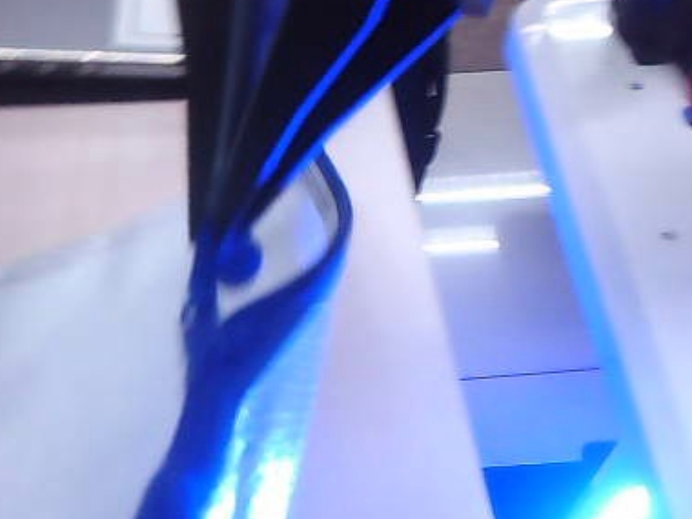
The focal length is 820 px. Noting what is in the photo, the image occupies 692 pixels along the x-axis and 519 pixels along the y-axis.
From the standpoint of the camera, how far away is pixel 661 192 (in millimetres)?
444

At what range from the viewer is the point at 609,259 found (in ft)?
1.377

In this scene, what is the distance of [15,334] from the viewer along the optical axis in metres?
0.359

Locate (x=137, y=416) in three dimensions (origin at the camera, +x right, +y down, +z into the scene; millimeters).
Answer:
(-89, 67, 343)

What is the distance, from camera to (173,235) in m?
0.397

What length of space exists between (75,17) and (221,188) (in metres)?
0.306

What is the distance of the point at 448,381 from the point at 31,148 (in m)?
0.240

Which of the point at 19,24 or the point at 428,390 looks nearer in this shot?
the point at 428,390

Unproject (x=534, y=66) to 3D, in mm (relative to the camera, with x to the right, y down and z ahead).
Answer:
(107, -110, 491)

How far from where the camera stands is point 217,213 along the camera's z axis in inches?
7.08

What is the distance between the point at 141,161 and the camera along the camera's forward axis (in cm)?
42.1

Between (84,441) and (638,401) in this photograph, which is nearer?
(84,441)

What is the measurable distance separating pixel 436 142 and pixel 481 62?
242 mm

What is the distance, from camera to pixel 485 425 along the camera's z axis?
1121 mm

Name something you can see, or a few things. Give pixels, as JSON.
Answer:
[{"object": "zipper strip", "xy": [266, 314]}]

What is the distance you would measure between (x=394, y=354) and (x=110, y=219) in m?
0.153

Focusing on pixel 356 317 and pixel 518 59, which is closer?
pixel 356 317

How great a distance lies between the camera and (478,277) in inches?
50.04
